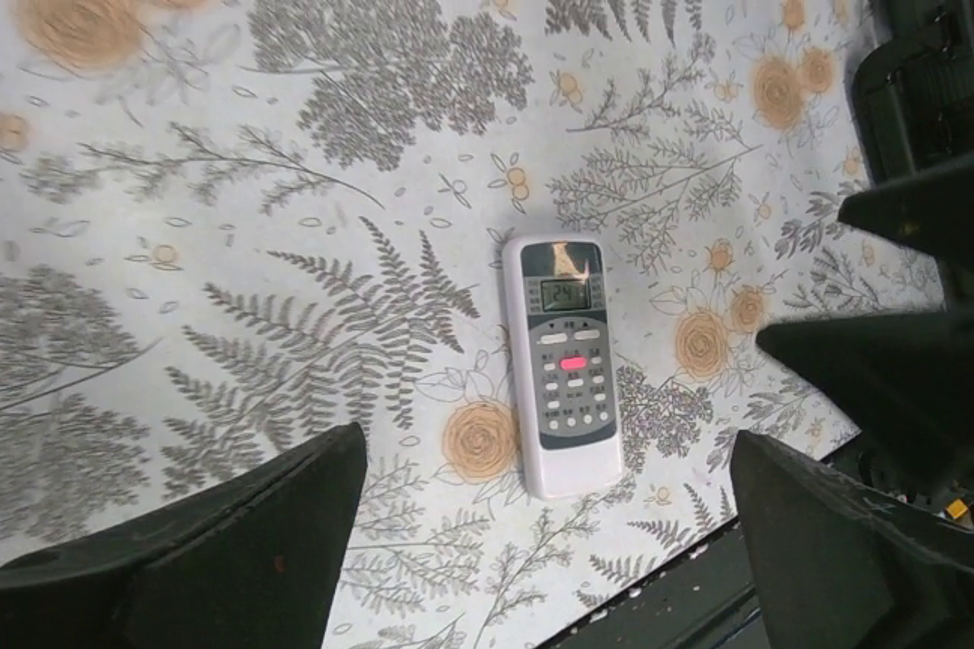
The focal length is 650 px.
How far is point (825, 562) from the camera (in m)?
0.099
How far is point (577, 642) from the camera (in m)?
0.349
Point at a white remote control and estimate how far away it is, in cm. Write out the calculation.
Location: (553, 263)
Endpoints: (550, 236), (575, 494)
Span in pixels = sqrt((575 - 550)^2 + (494 - 236)^2) = 259 px
Actual span ≈ 13.1 cm
Depth = focal length * actual span / span in pixels = 650 * 13.1 / 259 = 32.9 cm
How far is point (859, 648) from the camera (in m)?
0.089
